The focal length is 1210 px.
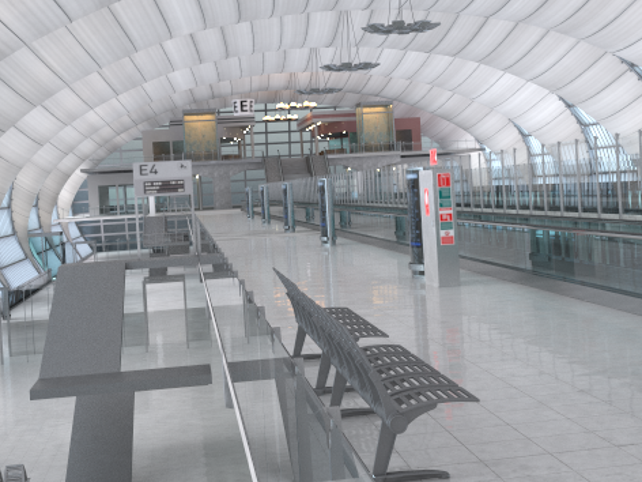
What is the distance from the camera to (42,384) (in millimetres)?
25765

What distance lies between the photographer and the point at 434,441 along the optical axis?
766 centimetres

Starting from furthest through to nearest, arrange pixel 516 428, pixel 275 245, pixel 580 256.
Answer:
pixel 275 245 > pixel 580 256 > pixel 516 428

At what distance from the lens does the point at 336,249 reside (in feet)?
103

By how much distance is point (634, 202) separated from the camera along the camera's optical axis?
17.6 meters

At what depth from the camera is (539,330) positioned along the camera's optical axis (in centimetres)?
1268

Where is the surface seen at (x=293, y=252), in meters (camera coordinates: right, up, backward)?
(-0.70, -0.29, -31.51)

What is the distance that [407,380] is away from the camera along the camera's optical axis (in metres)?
7.24

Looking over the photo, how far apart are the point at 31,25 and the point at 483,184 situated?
26.5m

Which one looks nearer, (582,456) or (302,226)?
(582,456)

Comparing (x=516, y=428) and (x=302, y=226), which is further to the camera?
(x=302, y=226)

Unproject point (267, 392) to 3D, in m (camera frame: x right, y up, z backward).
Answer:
(-0.24, -0.70, -5.70)

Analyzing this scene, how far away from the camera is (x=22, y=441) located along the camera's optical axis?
115ft

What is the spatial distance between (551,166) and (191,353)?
3221 centimetres

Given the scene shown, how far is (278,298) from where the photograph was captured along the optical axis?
1845 cm

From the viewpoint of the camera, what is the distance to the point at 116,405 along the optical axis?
31.2 m

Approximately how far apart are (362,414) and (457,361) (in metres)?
2.42

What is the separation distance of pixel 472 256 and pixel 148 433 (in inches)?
634

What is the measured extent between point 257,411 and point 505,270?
12.8 meters

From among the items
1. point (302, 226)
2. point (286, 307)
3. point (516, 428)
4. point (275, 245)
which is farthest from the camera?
point (302, 226)

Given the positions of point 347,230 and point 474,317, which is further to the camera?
point 347,230

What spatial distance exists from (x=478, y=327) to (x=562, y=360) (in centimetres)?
276

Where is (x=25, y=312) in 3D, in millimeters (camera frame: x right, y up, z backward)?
(-12333, -2950, -52426)
